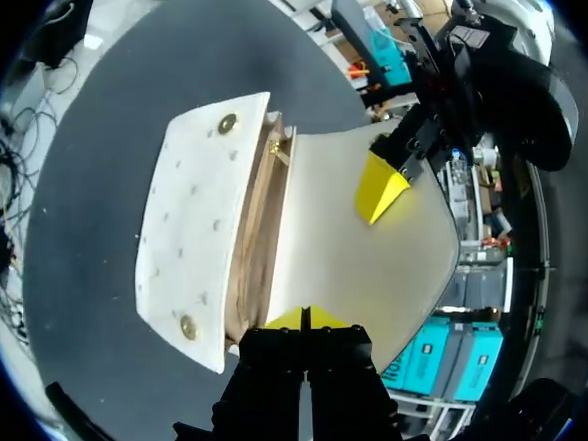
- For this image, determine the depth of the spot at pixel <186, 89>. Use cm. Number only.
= 22.5
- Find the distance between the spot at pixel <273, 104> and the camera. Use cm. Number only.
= 34.9
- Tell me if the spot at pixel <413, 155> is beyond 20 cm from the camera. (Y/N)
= N.
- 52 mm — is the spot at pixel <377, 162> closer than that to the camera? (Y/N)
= N.
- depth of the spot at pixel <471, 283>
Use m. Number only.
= 0.810
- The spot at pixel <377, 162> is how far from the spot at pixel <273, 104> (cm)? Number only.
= 31.2
